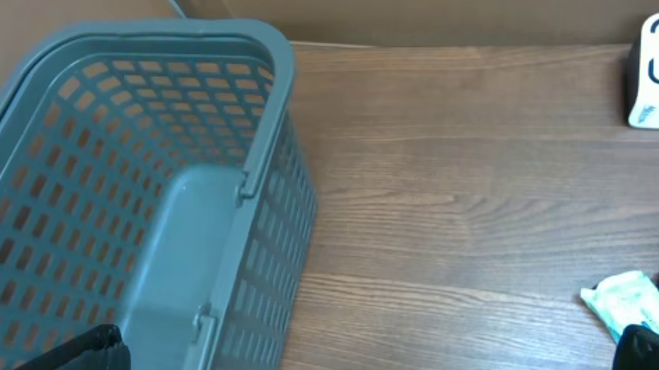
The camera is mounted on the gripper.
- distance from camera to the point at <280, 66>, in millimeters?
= 387
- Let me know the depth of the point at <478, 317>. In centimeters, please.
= 52
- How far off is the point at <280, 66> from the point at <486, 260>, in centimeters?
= 35
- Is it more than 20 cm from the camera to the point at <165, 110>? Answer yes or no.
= yes
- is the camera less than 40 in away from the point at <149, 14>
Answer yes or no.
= yes
